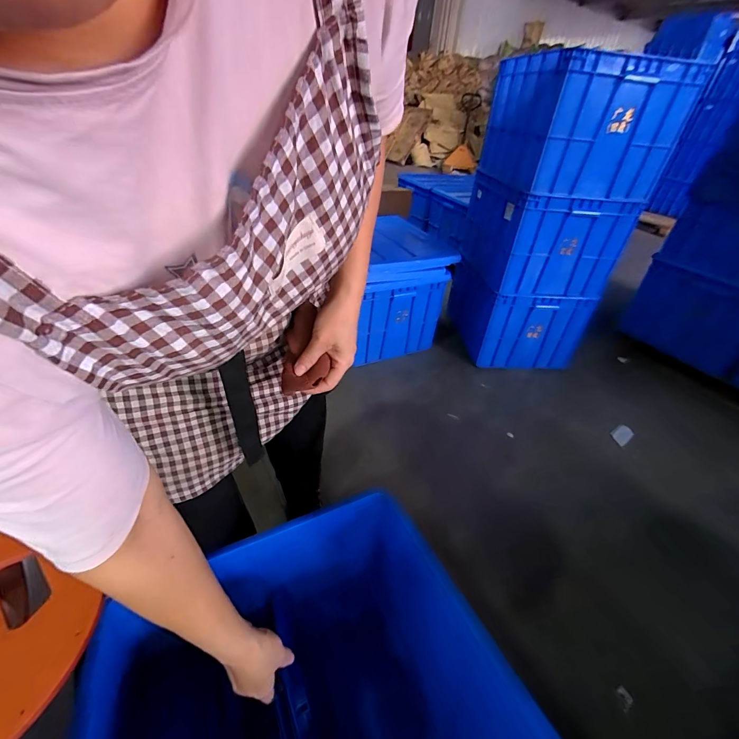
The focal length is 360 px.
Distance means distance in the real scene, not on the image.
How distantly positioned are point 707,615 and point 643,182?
1318 mm

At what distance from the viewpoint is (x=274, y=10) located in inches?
6.99

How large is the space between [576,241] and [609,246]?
0.459 ft

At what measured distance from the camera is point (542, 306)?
1.531 m

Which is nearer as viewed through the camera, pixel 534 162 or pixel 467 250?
pixel 534 162

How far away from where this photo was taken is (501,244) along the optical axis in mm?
1431

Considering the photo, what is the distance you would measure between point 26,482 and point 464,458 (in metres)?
1.205

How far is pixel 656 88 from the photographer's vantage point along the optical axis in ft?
3.613

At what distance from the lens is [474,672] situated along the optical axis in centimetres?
48.4

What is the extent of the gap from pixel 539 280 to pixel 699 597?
1103 mm

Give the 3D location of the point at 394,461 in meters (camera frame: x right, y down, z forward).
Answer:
(0.087, 0.320, 1.232)

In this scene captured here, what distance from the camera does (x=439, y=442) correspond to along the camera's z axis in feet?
4.308

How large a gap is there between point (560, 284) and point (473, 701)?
142.2 centimetres

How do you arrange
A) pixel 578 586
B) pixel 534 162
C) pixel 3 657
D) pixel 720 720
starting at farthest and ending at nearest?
1. pixel 534 162
2. pixel 578 586
3. pixel 720 720
4. pixel 3 657

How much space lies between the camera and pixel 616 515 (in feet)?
3.369

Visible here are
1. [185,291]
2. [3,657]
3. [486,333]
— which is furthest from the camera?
[486,333]

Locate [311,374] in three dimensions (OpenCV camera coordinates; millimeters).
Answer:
(-72, 6, 440)

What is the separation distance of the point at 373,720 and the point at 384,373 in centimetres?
116.2

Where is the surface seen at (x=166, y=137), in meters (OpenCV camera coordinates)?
(-0.098, -0.112, 0.171)

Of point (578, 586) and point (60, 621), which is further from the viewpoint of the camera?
point (578, 586)

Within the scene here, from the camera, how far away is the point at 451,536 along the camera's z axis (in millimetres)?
1065

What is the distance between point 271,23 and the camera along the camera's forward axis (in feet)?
0.591

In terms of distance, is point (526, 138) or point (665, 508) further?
point (526, 138)
